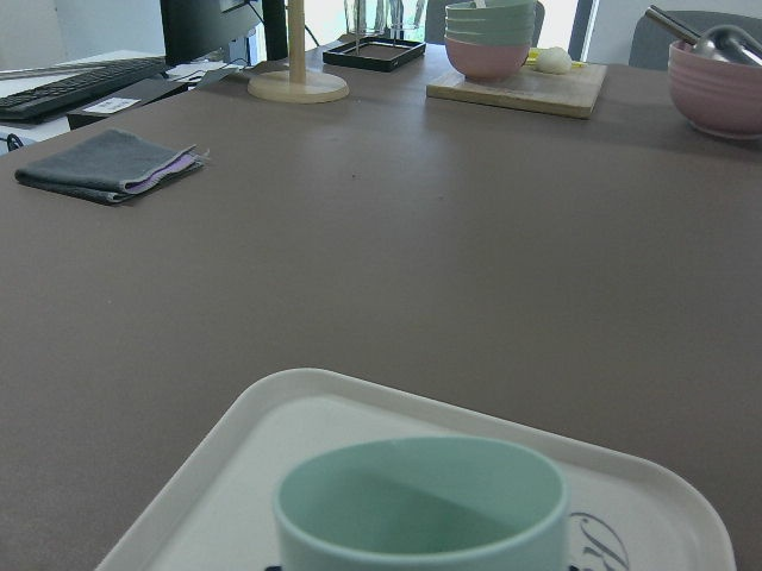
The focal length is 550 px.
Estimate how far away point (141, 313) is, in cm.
34.9
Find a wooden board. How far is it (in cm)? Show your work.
Pixel: (569, 94)
Opposite edges: (426, 91), (599, 91)
Size in the image = 599 − 426 = 173 px
True size ≈ 26.1 cm
Depth = focal length × true size / size in the image = 550 × 26.1 / 173 = 83.0 cm
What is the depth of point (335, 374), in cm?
29.0
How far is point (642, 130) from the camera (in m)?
0.731
